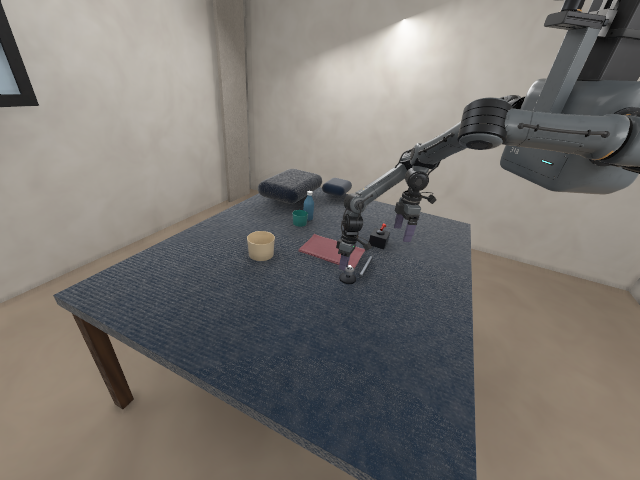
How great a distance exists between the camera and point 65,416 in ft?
4.434

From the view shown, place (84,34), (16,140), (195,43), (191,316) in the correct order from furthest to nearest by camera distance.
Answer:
(195,43) > (84,34) > (16,140) > (191,316)

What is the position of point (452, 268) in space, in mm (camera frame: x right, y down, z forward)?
(675, 145, 1448)

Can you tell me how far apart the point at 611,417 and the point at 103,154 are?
3.766 m

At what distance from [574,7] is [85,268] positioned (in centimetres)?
304.8

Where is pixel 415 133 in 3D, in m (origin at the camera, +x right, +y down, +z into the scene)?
(0.974, -1.086, 2.898)

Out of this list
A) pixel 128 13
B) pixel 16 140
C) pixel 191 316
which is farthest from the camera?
pixel 128 13

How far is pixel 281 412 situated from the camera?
0.762 metres

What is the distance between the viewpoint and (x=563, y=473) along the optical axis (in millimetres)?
1335

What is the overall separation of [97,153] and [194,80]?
1.167 m

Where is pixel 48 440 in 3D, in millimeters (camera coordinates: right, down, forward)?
(-1207, 891, 1263)

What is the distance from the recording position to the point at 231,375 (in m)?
0.840

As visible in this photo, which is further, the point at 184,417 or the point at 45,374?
the point at 45,374

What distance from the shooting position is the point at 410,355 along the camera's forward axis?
3.150ft

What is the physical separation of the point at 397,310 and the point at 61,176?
241.9 cm

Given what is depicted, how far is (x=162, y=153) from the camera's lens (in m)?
2.668

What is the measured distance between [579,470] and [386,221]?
1543 mm

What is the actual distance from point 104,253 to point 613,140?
10.124ft

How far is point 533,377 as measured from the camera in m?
1.777

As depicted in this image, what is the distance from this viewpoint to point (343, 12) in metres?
2.713

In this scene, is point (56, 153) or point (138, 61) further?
point (138, 61)

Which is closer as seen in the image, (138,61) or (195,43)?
(138,61)

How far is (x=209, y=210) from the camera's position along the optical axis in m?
3.379
